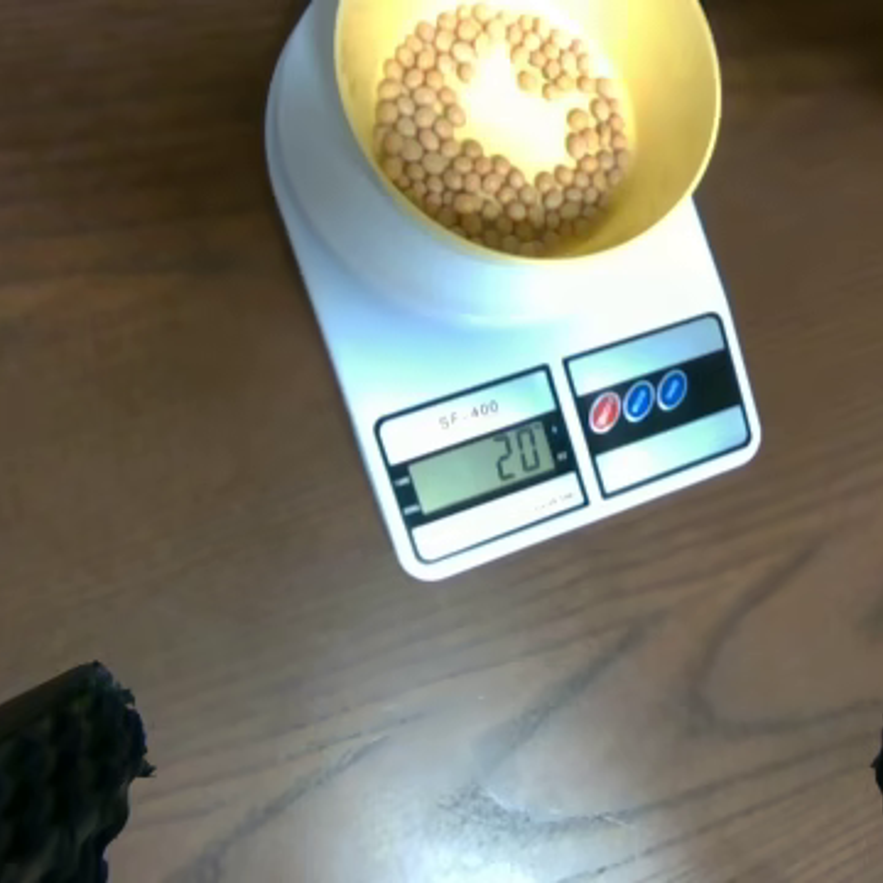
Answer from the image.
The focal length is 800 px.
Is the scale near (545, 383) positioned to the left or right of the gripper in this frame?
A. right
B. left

A.

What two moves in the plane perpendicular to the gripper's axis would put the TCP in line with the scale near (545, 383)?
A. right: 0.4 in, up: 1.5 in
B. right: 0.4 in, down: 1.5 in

B.

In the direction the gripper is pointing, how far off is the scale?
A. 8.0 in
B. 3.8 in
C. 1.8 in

A.

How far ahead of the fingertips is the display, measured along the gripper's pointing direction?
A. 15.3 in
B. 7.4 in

B.

